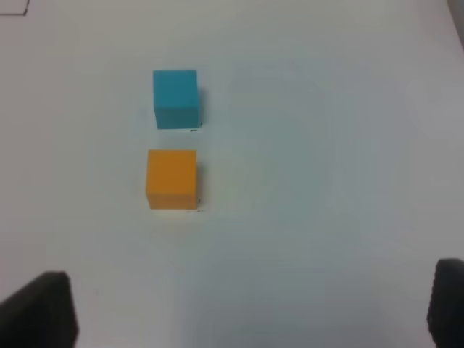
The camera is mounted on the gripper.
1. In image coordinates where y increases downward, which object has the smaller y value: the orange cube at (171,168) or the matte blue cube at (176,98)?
The matte blue cube.
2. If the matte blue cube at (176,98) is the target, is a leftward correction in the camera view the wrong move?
No.
